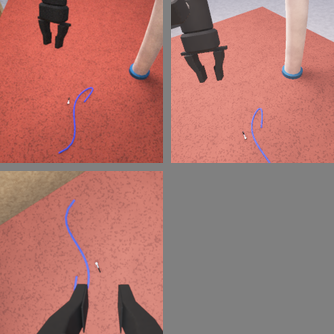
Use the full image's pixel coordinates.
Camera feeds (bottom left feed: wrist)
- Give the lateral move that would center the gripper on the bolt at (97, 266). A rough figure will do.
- Left by 2 centimeters.
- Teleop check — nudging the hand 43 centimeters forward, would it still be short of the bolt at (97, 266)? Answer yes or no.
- No.
